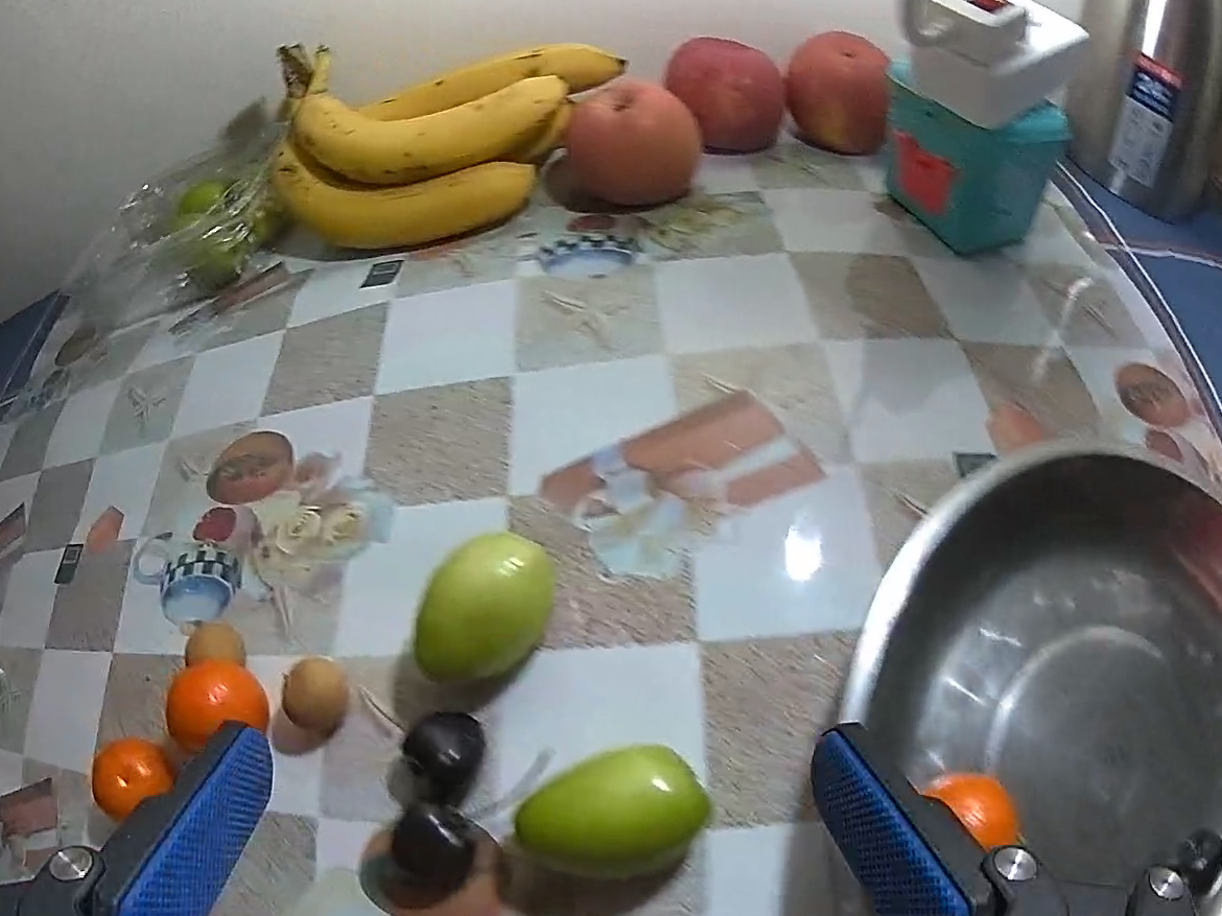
Would swinging the camera left bring the steel bowl @ (1082,629) closer to the middle of the image?
no
If this photo were printed and then turned round through a half circle, which side would the teal box @ (966,181) be on, left or right?
left
